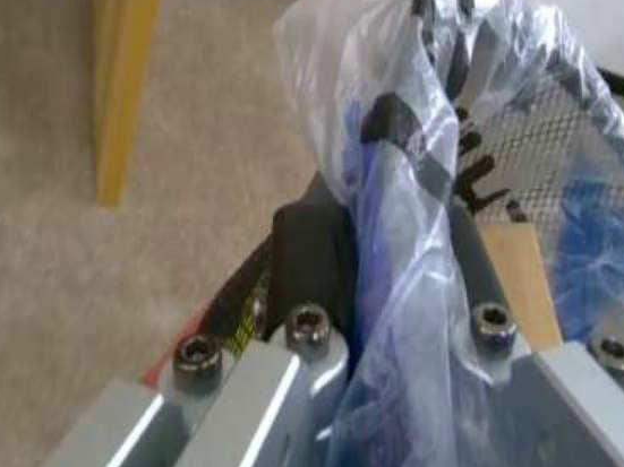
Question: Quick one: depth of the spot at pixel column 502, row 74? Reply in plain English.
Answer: Maybe 17.2 cm.

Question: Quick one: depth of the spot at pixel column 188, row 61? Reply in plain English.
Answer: Maybe 82.3 cm.

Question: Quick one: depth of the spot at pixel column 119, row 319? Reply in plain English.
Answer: Maybe 56.3 cm.

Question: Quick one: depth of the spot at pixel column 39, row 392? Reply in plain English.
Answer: Maybe 49.4 cm.

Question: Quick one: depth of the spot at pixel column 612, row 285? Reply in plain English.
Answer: Maybe 21.6 cm.

